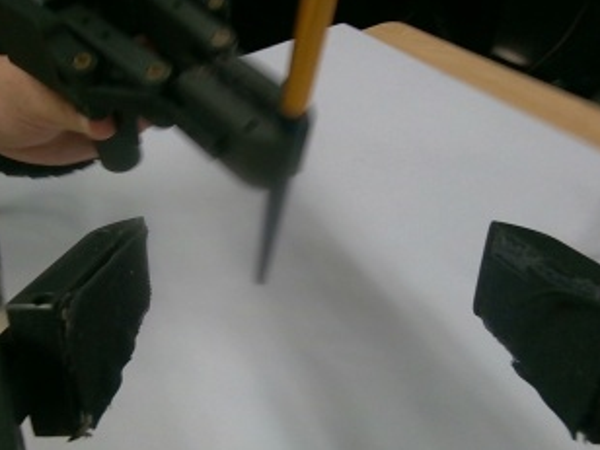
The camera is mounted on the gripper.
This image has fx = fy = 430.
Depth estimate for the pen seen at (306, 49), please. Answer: Its depth is about 102 millimetres.
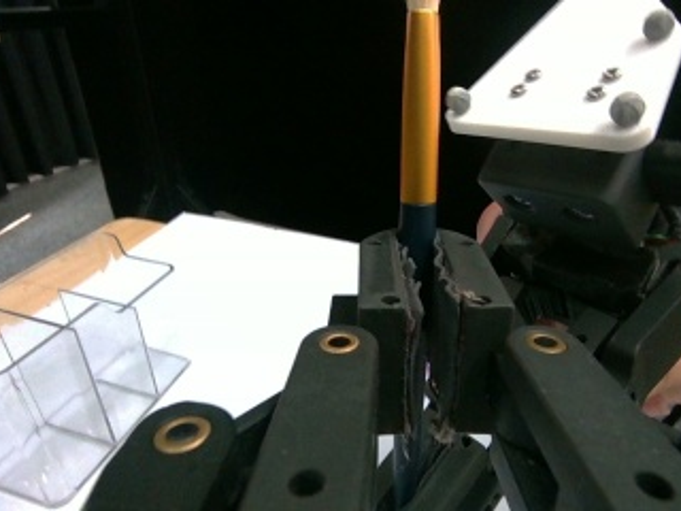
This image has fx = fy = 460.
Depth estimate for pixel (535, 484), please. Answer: Its depth is about 66 millimetres.
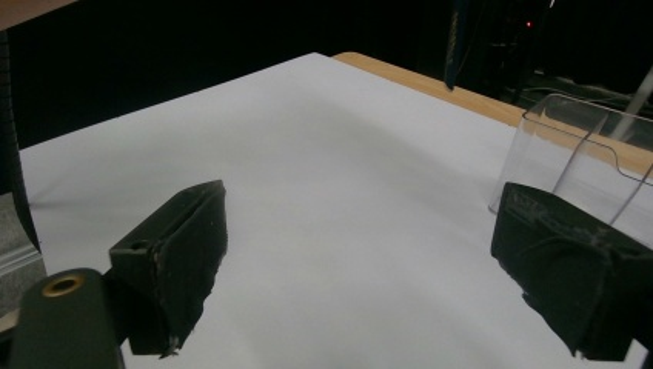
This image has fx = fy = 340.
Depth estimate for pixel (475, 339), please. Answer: Its depth is about 228 millimetres.
